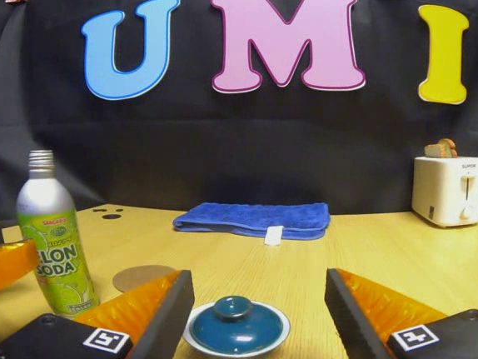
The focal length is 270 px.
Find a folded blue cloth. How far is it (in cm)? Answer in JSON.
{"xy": [254, 219], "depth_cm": 61.0}
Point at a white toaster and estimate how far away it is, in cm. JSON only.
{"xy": [449, 189], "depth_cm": 45.0}
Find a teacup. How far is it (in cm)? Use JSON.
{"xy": [236, 331], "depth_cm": 13.7}
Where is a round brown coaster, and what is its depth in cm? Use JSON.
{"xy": [141, 276], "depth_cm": 31.8}
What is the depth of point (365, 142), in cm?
63.6
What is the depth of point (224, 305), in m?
0.155
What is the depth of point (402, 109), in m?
0.597
